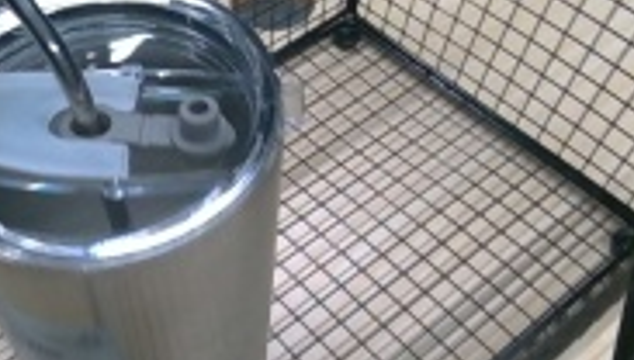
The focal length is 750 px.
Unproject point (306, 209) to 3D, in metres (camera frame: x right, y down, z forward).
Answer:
(-0.006, 0.015, 0.372)

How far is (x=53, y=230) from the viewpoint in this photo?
151 mm

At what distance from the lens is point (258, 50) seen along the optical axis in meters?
0.18

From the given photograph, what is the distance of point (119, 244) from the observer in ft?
0.48

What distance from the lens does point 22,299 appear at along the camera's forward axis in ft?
0.52

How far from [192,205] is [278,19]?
1.032 ft

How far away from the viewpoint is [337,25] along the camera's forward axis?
1.463 feet

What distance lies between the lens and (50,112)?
17.2 centimetres

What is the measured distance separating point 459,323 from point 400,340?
0.03 m

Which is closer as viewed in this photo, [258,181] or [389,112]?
[258,181]

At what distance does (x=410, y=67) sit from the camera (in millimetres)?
436

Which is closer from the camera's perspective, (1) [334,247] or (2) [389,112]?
(1) [334,247]

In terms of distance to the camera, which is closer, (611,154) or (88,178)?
(88,178)

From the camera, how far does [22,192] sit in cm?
15.6

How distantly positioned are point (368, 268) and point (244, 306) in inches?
6.32

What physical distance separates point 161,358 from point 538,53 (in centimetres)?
33.0

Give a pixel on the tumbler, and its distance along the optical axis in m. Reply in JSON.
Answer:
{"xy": [129, 299], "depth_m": 0.159}

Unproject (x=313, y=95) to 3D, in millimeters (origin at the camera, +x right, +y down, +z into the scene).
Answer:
(-4, -45, 417)
